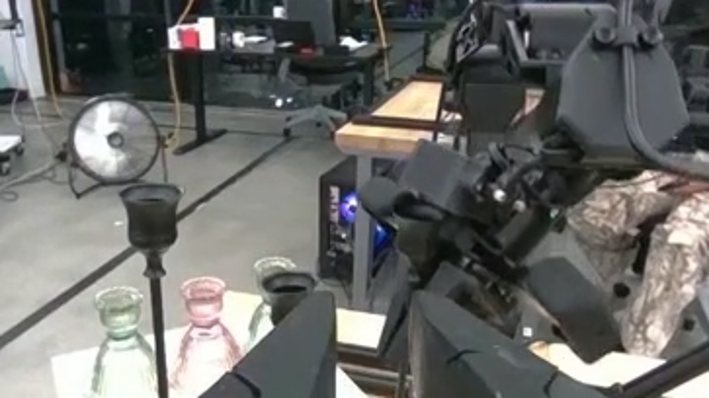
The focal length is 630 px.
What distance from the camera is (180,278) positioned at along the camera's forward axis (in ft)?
9.358

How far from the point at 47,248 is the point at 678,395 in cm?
301.0

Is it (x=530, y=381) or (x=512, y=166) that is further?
(x=512, y=166)

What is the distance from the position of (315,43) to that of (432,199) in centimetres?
416.6

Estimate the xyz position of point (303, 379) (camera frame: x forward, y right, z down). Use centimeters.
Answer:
(7.2, -0.6, 2.1)

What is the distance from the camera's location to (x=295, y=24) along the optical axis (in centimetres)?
439.8

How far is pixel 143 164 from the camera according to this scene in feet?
12.165

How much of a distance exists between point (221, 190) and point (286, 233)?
2.543 ft

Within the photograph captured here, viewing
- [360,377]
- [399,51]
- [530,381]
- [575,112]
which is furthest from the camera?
[399,51]

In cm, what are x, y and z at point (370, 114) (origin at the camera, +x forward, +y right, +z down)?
(229.7, 5.3, -30.4)

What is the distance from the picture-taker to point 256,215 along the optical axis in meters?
3.547

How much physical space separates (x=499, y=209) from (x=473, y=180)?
2.2 centimetres

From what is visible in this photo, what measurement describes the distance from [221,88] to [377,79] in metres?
1.392

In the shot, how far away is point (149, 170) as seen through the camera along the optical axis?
12.525 ft

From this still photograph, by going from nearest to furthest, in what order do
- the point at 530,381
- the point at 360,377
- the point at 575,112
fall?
the point at 530,381 < the point at 575,112 < the point at 360,377

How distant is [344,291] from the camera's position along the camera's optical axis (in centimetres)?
267.3

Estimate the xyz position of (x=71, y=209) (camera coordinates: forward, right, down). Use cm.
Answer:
(360.6, -165.4, 6.3)

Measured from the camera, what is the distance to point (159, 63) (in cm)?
503.9

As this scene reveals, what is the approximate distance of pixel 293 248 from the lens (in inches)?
124.55

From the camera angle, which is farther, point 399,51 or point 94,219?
point 399,51

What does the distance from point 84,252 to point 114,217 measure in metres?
0.444

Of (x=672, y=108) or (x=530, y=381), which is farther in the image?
(x=672, y=108)

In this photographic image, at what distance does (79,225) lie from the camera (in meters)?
3.394
